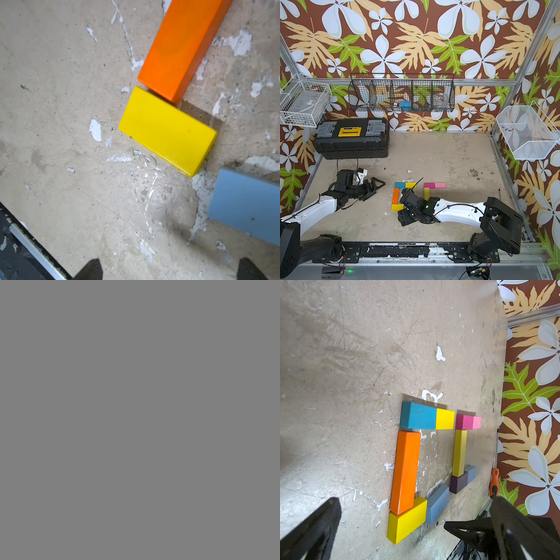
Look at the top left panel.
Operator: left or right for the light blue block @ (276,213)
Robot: right
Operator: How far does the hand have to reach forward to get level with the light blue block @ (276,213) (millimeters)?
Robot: 14
